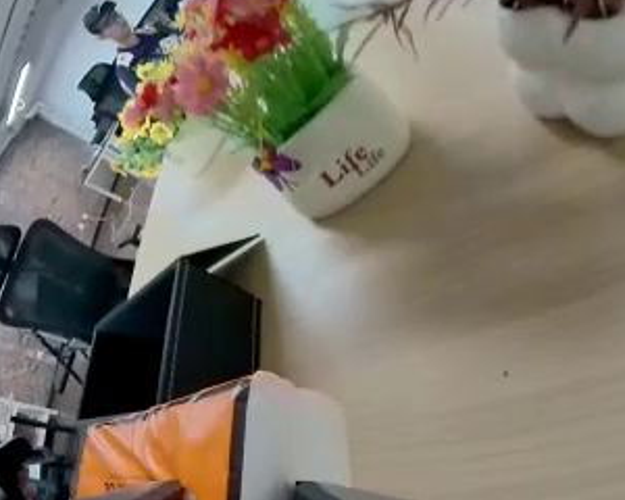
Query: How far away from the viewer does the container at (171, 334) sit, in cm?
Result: About 19.7 centimeters
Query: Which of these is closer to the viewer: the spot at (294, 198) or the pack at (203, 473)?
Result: The pack at (203, 473)
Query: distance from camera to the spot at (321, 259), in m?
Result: About 0.274 meters
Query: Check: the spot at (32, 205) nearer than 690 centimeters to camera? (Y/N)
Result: Y
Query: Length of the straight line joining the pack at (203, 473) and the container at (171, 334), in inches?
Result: About 5.0 inches
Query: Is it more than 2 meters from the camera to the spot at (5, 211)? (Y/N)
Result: Y
